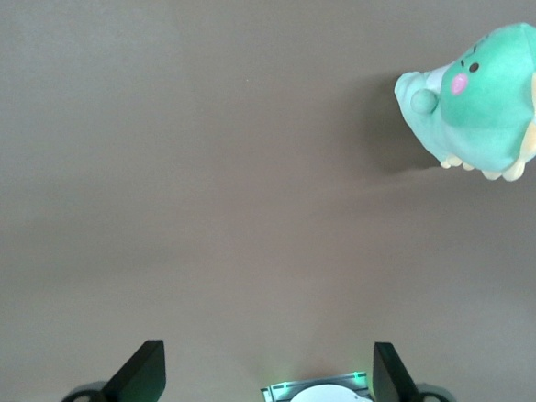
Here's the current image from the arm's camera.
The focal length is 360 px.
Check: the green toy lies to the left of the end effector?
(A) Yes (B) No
(B) No
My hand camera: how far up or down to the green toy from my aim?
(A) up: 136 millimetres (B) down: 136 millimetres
(A) up: 136 millimetres
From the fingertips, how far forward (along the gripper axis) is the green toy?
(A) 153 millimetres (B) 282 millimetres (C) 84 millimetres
(A) 153 millimetres
